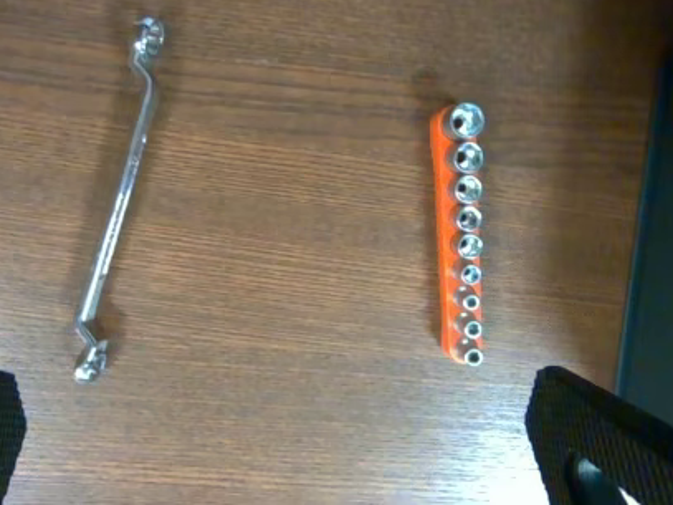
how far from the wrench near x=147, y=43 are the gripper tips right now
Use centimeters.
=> 18.7 centimeters, roughly.
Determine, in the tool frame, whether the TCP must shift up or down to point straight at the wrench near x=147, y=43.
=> It's up.
